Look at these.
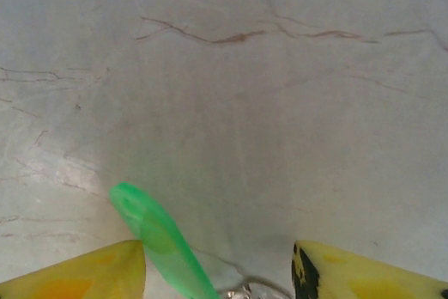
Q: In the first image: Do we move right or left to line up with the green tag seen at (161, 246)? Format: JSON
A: {"result": "left"}
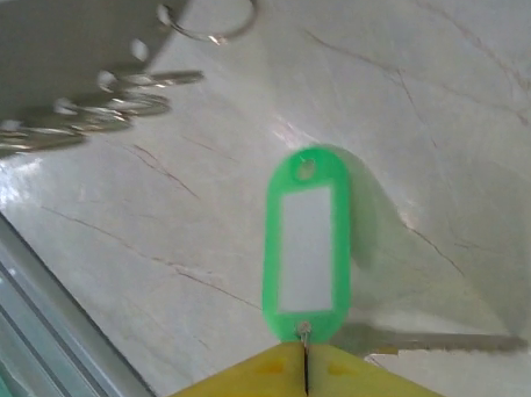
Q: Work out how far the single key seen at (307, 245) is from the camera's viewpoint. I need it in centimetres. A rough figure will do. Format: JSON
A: {"result_cm": 11}
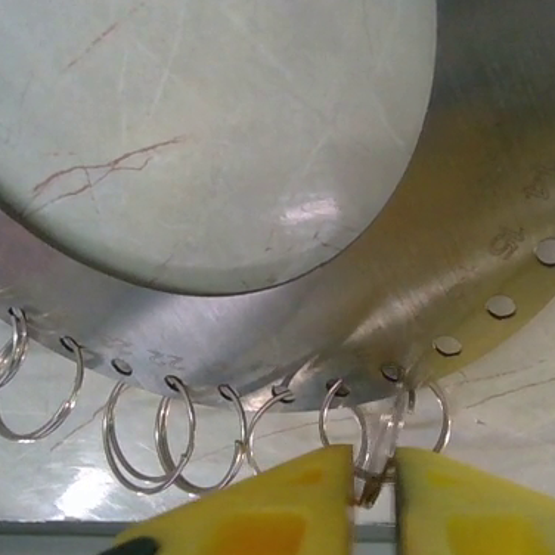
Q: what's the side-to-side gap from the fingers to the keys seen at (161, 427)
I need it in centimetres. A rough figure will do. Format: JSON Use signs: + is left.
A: {"left_cm": 4}
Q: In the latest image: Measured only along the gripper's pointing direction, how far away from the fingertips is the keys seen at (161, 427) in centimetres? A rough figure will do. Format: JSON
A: {"result_cm": 2}
